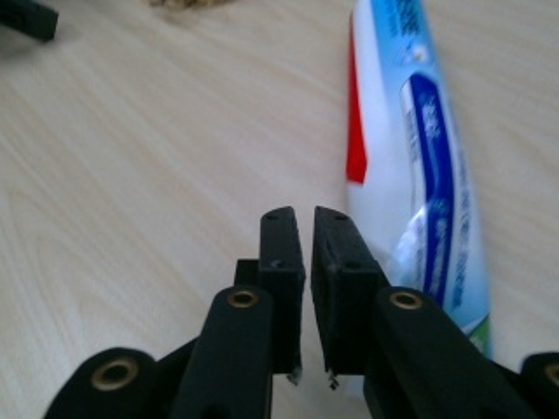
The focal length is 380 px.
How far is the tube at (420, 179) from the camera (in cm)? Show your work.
Physical span ≈ 4.4 cm
Endpoints: (347, 199), (467, 167)
Span in the image = √((467 − 347)² + (199 − 167)²) = 124 px
Depth = focal length × physical span / span in the image = 380 × 4.4 / 124 = 13.5 cm
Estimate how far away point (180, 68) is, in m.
0.23
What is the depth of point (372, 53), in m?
0.17
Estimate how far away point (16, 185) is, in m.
0.20
